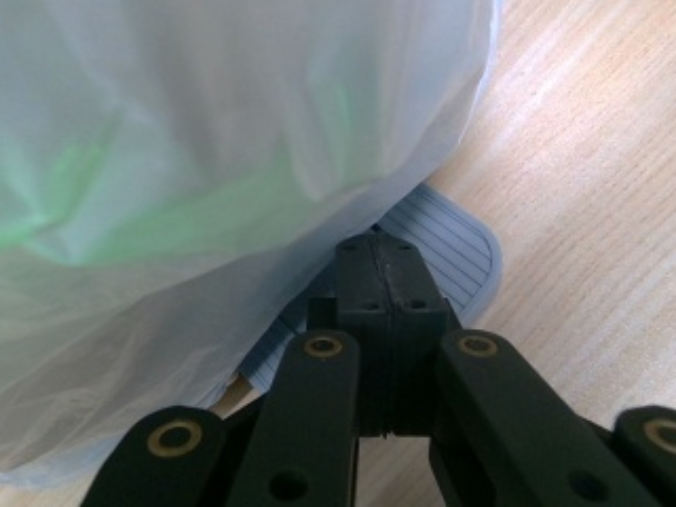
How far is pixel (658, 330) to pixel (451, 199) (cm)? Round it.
6

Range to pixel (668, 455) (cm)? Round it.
5

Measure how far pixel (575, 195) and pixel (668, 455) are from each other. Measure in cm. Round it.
8

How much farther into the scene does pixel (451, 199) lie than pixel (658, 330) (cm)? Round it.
3

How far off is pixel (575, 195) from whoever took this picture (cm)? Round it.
12

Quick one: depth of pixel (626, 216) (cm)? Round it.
11

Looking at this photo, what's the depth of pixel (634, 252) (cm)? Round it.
11

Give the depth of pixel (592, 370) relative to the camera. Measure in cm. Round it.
10

